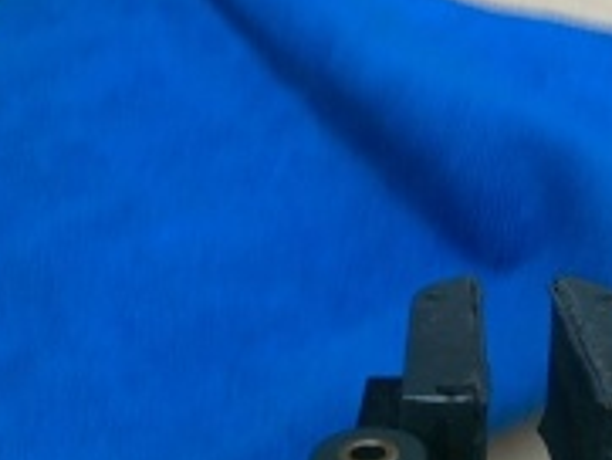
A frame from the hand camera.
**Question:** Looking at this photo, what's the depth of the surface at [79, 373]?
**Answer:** It's about 18.4 cm away.

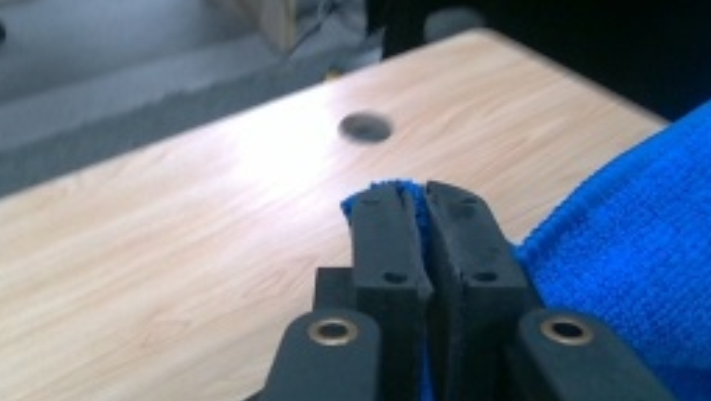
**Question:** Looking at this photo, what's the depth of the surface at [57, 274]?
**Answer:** It's about 40.8 cm away.

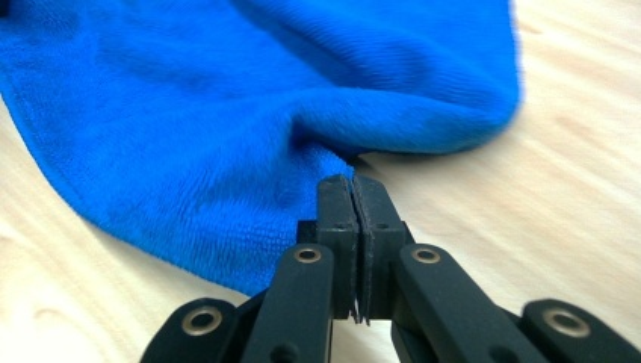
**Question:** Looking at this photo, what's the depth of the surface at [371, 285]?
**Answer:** It's about 7.7 cm away.

